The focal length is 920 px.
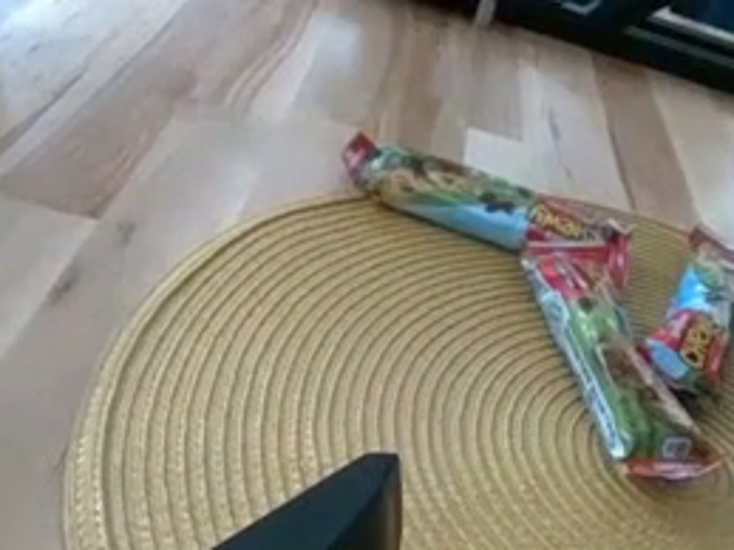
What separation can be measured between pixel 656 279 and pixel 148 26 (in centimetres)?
29.9

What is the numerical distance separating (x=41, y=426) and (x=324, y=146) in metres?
0.22

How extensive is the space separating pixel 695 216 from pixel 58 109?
315 millimetres

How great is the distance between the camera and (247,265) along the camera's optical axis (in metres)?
0.35

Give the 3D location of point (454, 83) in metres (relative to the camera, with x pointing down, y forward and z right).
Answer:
(-0.115, 0.563, 0.055)

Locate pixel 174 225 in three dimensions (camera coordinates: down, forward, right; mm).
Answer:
(-18, 367, -70)

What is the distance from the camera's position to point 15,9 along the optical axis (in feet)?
1.64

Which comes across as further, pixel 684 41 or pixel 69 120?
pixel 684 41

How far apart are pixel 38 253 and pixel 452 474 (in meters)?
0.16

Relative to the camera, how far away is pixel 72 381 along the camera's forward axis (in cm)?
28.6

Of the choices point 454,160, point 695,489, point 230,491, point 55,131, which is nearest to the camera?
point 230,491

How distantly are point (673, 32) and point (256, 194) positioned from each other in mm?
444

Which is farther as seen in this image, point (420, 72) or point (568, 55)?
point (568, 55)

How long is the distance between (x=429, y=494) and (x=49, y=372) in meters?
0.12

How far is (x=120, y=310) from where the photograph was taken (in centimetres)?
31.8

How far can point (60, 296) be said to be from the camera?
1.046 feet

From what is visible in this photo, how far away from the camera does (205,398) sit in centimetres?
28.6

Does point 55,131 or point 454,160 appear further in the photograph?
point 454,160

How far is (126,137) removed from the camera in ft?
1.37

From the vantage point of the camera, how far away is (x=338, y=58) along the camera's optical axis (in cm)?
55.2

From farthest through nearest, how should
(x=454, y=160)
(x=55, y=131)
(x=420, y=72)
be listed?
(x=420, y=72), (x=454, y=160), (x=55, y=131)

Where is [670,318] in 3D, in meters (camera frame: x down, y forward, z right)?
(0.017, 0.350, 0.120)

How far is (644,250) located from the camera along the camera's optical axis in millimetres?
426
